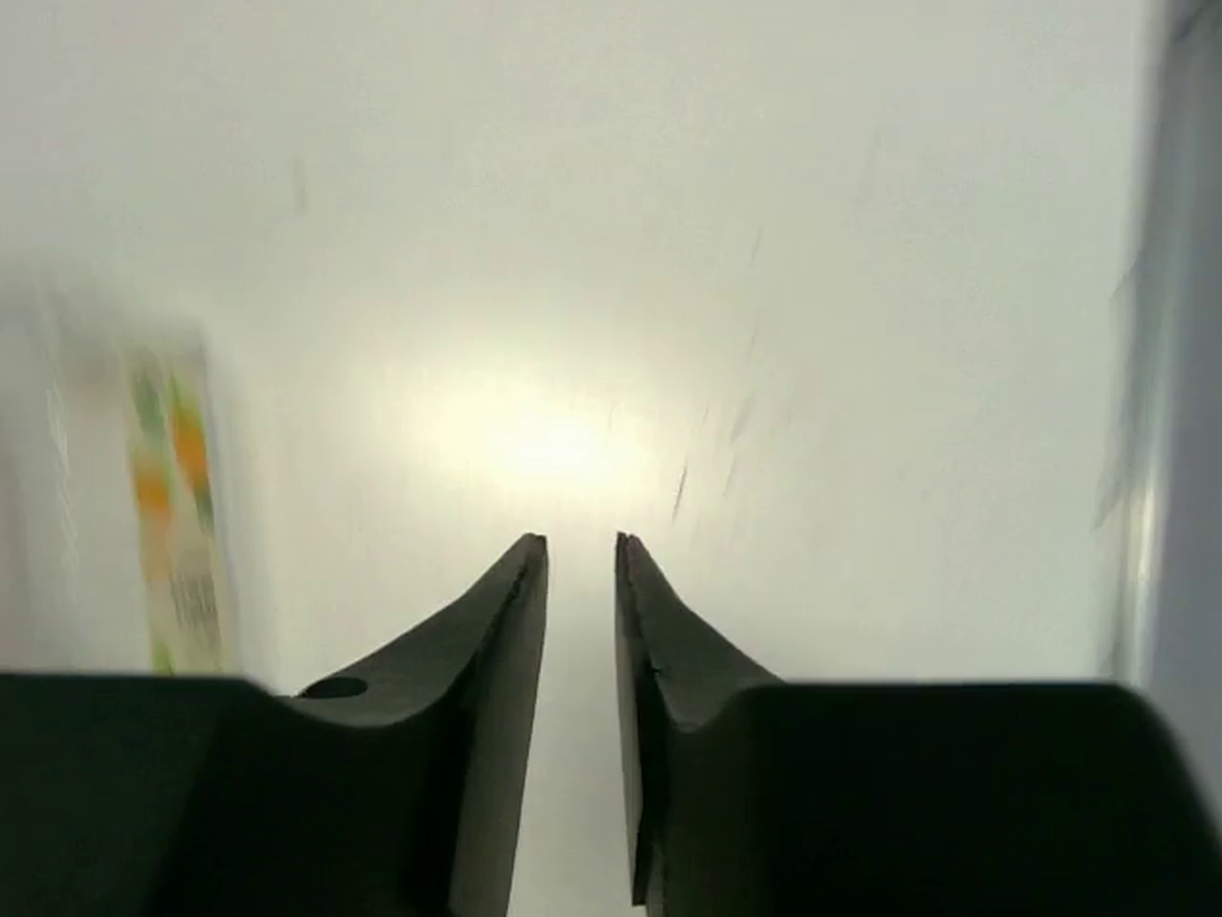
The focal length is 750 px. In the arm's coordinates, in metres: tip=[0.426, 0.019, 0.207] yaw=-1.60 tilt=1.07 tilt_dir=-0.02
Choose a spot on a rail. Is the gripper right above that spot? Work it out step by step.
Rail: at (1148, 383)
Spot straight below the gripper: (603, 582)
Gap right in the picture ≈ 0.254 m
Gap up in the picture ≈ 0.093 m
Picture right, in the arm's axes = (cos(yaw), sin(yaw)) = (cos(-1.60), sin(-1.60)) = (-0.029, -1.000)
Picture up, in the arm's axes = (-sin(yaw), cos(yaw)) = (1.000, -0.029)
Move = gap right · picture right + gap up · picture up = 0.254 · (-0.029, -1.000) + 0.093 · (1.000, -0.029) = (0.086, -0.257) m
New position = tip + move = (0.426, 0.019) + (0.086, -0.257) = (0.512, -0.238) m
Distance to move = √(0.086² + (-0.257)²) = 0.271 m
Lined up (within 0.02 m)? 0.271 ≥ 0.02, so no
